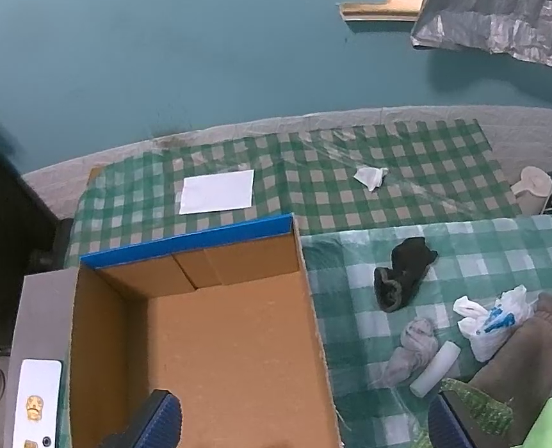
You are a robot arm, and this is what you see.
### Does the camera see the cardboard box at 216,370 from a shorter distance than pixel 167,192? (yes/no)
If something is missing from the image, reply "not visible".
Yes

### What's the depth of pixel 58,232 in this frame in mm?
Roughly 1245 millimetres

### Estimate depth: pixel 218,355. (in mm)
Roughly 408 millimetres

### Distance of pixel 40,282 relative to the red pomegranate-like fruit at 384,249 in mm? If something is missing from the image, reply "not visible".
not visible

